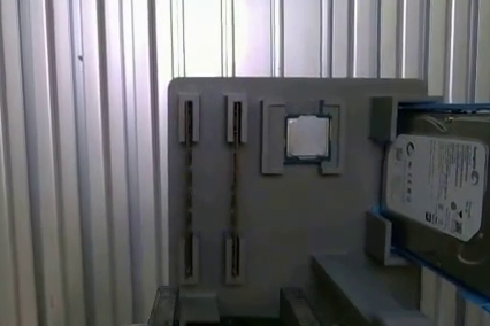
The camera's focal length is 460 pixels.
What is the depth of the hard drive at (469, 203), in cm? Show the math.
True size ≈ 10.1 cm
Endpoints: (466, 287), (474, 113)
Size in pixels = √((474 − 466)² + (287 − 113)²) = 174 px
Distance = focal length × true size ÷ size in pixels = 460 × 10.1 ÷ 174 = 26.7 cm
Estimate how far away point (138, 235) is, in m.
0.373
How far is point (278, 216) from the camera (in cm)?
36.5
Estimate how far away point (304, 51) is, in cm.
36.0
